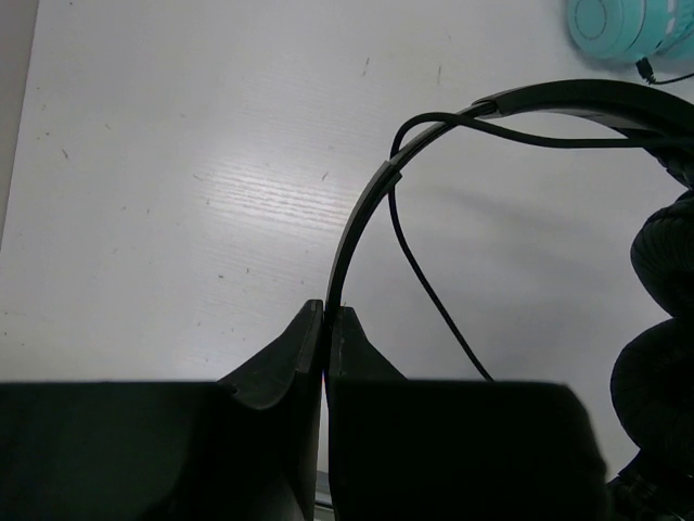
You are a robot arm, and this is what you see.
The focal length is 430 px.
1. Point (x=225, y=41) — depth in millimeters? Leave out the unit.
375
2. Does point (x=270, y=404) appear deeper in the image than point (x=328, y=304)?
no
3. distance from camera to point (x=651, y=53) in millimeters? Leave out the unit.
319
